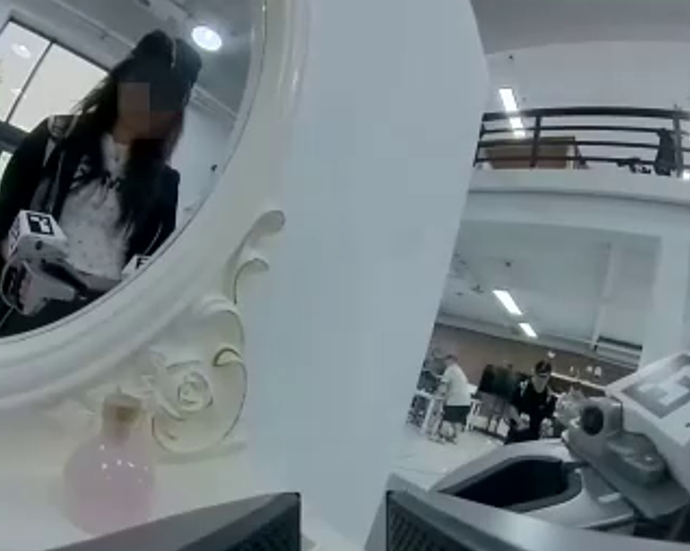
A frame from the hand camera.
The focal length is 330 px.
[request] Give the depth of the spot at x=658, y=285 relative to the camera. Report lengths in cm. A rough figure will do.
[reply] Roughly 177 centimetres
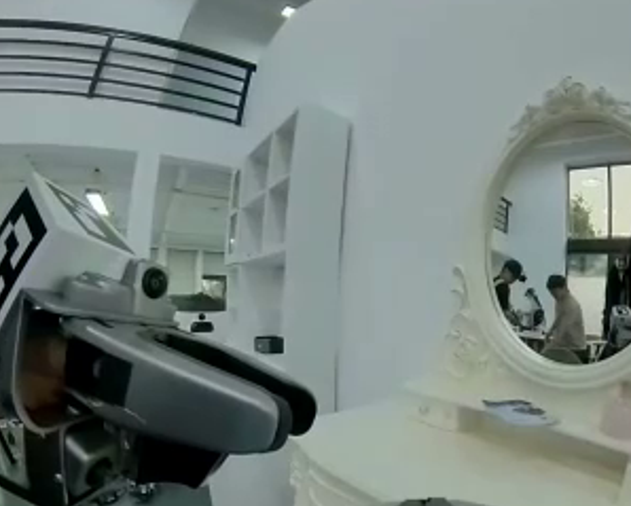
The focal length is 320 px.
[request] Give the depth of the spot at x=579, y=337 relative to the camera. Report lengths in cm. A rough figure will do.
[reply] Roughly 50 centimetres
